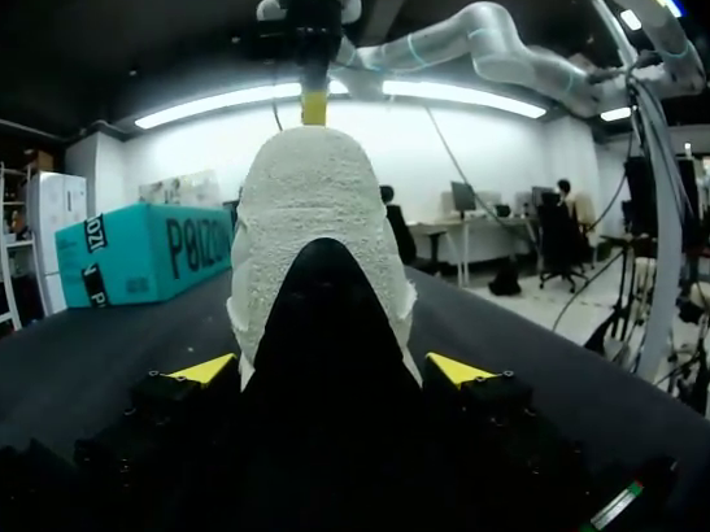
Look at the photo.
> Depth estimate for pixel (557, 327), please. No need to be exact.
Roughly 1.6m.
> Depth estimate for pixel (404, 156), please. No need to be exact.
Roughly 3.3m.
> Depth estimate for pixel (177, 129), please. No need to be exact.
Roughly 2.8m.
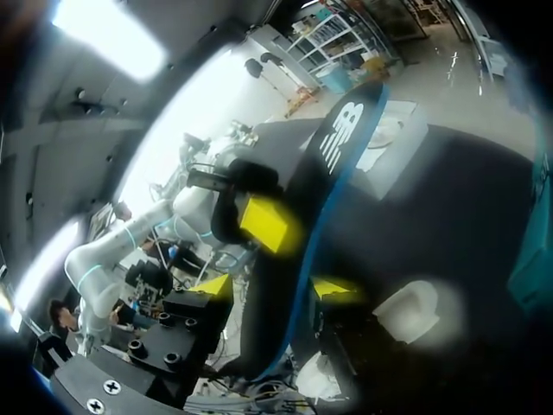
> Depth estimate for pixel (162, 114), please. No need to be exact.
Roughly 3.3m.
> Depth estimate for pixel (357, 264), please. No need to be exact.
Roughly 0.4m.
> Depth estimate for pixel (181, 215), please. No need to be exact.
Roughly 0.3m.
